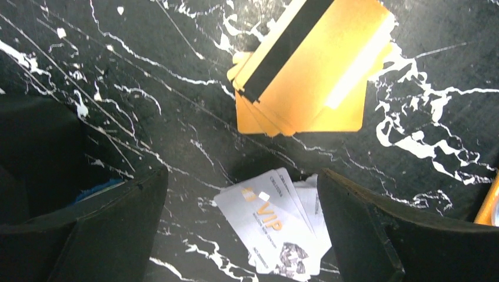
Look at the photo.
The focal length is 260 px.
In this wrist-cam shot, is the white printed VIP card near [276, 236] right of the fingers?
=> Yes
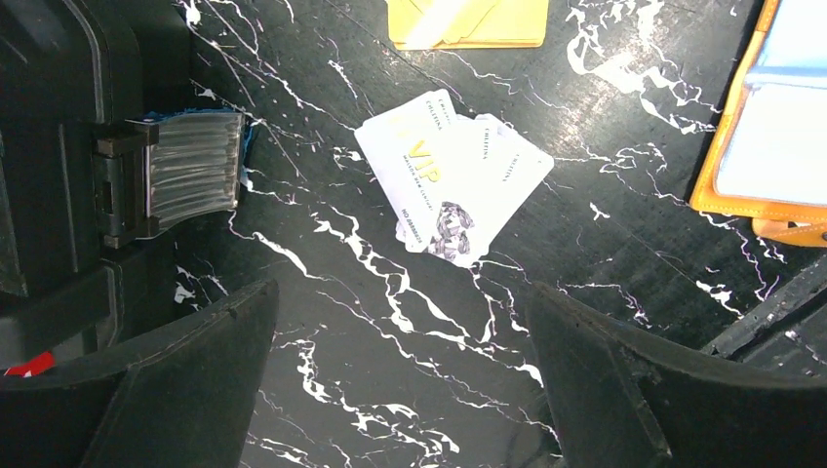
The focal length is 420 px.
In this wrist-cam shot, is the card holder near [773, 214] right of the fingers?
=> Yes
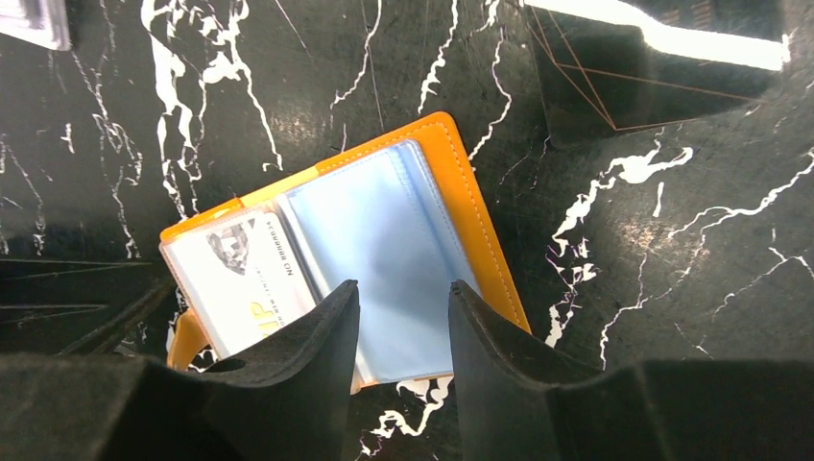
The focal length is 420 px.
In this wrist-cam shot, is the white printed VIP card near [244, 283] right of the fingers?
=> No
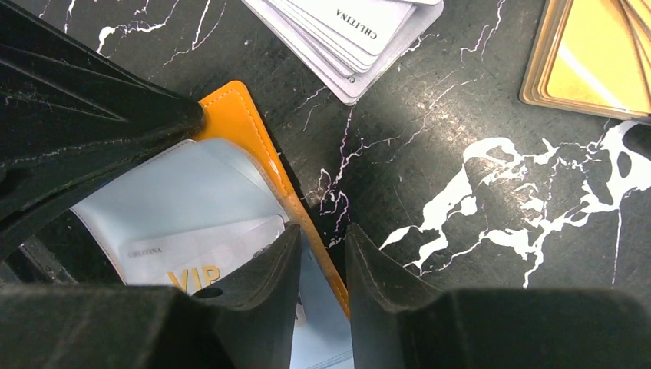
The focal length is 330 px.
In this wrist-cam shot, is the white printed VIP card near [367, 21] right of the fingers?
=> Yes
